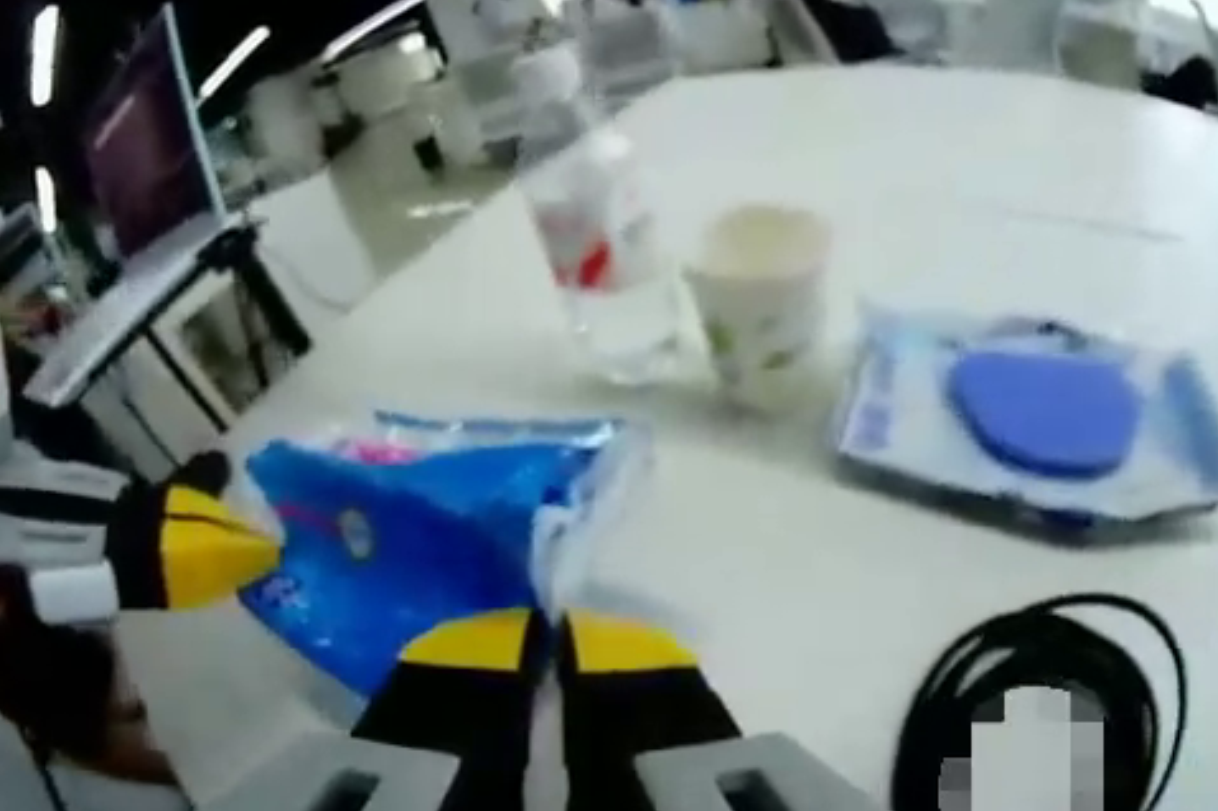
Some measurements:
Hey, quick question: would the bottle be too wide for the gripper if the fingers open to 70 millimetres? No.
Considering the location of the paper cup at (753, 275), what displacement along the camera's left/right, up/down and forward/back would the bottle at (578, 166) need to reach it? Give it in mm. right by 65, then down by 53, then back by 31
